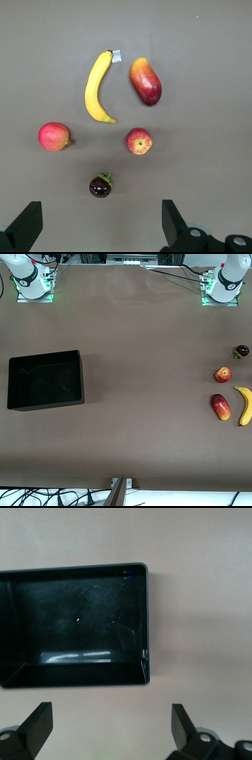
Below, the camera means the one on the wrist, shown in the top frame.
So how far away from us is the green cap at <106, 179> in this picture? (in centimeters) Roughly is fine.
57 cm
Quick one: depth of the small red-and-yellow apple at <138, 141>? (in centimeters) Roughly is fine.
51 cm
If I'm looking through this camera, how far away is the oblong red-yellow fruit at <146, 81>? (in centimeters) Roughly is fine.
49 cm
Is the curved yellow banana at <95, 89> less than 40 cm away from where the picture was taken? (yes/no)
no
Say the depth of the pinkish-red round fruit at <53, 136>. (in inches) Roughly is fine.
20 in
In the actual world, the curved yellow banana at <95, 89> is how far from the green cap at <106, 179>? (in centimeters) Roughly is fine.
25 cm
